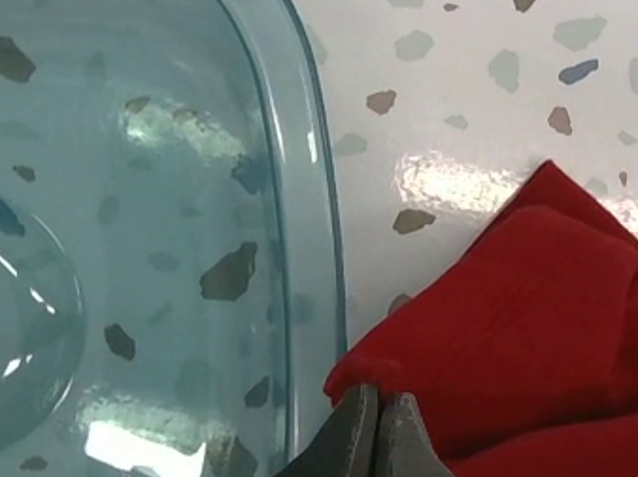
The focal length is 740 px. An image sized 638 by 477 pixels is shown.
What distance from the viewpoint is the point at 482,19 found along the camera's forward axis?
26.9 centimetres

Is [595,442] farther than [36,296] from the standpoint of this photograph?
No

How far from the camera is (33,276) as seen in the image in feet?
0.883

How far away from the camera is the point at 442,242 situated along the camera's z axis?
0.872 feet

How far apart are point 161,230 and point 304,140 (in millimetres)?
75

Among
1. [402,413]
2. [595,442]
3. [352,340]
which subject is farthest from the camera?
[352,340]

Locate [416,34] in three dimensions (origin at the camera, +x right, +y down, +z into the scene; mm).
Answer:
(36, -74, 270)

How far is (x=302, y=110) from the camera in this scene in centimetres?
22.1

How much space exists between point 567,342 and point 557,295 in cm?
1.7

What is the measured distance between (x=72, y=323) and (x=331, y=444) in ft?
0.594

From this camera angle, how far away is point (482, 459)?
9.29 inches

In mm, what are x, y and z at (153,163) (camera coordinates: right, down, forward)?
(-57, -26, 270)

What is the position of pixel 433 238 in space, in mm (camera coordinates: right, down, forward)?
(42, 0, 266)

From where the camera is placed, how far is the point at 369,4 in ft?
0.889

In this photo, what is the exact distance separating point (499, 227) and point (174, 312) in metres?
0.118

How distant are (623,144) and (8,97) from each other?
0.220 m

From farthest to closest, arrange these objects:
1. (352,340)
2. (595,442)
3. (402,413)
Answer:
(352,340) → (595,442) → (402,413)

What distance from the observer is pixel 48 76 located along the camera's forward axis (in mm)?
273

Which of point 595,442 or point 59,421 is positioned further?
point 59,421

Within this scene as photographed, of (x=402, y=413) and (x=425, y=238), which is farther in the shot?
(x=425, y=238)

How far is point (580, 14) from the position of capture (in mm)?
268

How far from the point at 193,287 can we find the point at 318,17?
0.106 meters

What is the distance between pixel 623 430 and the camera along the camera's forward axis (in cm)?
23.6
